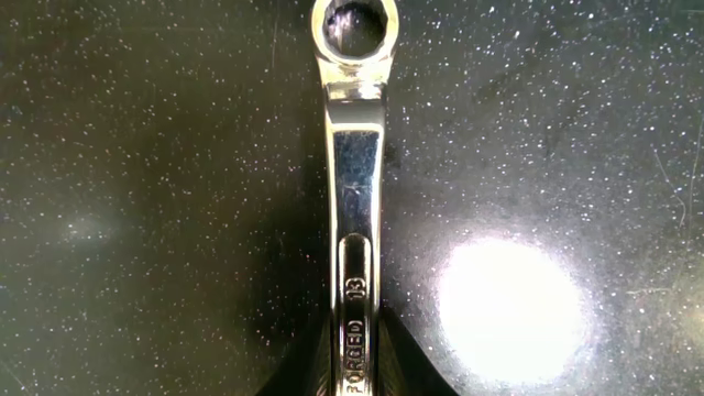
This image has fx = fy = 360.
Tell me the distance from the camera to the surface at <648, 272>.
Approximately 3.9 inches

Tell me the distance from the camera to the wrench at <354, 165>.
Approximately 3.2 inches

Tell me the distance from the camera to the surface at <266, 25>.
Approximately 3.8 inches

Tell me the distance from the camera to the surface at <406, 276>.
Approximately 3.9 inches

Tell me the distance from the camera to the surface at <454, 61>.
Approximately 3.8 inches

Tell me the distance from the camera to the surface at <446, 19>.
Approximately 3.8 inches

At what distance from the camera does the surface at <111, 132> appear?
Approximately 3.9 inches

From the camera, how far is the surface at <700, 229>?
Approximately 3.9 inches

